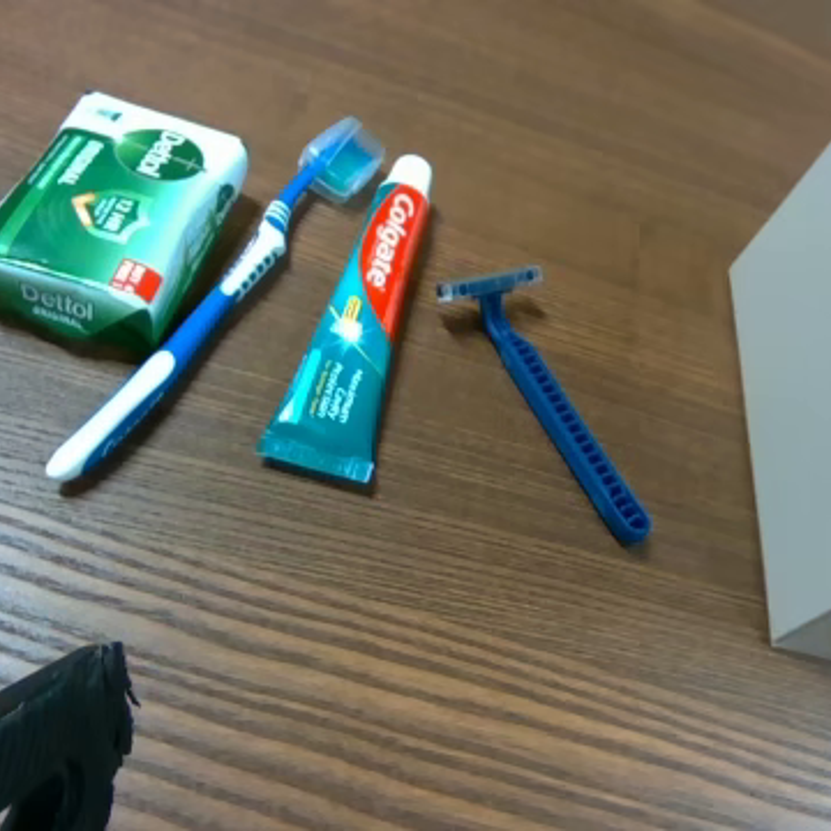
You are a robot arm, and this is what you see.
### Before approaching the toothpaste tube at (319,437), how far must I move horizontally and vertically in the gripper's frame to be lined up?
5.2 cm left and 3.3 cm down

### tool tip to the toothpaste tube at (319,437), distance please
Approximately 14.5 cm

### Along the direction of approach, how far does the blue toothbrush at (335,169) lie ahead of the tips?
Approximately 23.7 cm

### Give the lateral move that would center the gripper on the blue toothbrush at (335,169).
6.2 cm left

